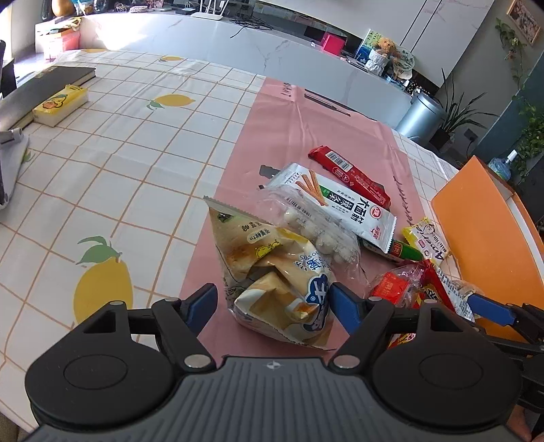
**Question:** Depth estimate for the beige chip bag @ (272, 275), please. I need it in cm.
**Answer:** 13.1 cm

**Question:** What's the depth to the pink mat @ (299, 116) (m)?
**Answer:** 0.369 m

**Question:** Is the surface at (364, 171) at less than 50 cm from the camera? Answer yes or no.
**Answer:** yes

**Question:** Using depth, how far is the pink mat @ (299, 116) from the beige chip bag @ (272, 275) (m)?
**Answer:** 0.314 m

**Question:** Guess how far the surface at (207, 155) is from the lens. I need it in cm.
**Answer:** 25.5 cm

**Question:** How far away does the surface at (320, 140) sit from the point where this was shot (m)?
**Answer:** 0.344 m

